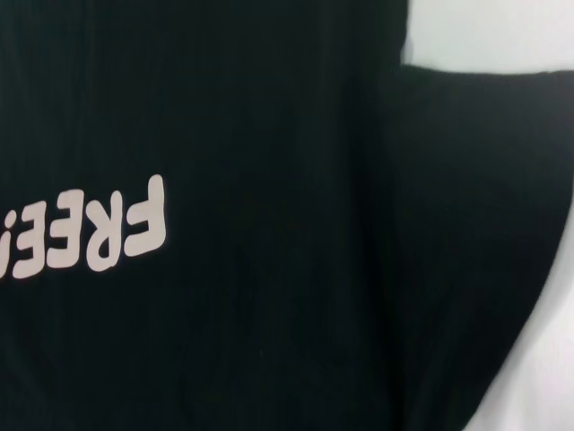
The camera is separated from the shirt at (270, 135) by 11.6 inches.
The camera is separated from the lettering at (91, 233) by 14.1 inches.
The camera is separated from the surface at (458, 290) by 8.9 inches.
The camera is separated from the surface at (158, 257) by 12.6 inches.
The camera is separated from the surface at (431, 99) by 9.9 inches.
